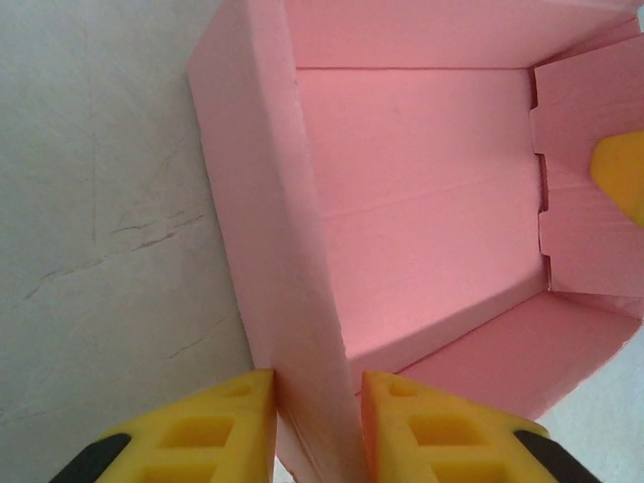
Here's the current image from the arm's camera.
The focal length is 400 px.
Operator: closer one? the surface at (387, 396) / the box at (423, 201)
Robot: the surface at (387, 396)
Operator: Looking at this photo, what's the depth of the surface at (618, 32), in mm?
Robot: 143 millimeters
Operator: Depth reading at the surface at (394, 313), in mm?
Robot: 132 millimeters
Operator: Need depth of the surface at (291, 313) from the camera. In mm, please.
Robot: 73 millimeters
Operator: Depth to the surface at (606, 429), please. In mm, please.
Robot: 228 millimeters
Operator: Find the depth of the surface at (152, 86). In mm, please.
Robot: 90 millimeters
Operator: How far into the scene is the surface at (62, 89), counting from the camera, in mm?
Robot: 80 millimeters
